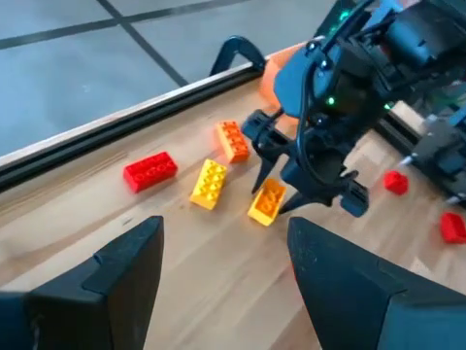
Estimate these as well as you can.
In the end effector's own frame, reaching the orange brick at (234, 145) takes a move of 0.036 metres to the right, 0.059 metres down and 0.362 metres forward.
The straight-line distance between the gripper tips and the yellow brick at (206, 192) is 0.299 metres.
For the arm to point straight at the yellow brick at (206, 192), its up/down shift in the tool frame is 0.102 metres down.
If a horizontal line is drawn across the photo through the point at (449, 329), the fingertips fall above it.
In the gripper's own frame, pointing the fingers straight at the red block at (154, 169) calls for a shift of 0.073 metres to the left and 0.073 metres down.
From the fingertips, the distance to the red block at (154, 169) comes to 0.305 metres.
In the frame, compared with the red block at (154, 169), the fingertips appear lower.
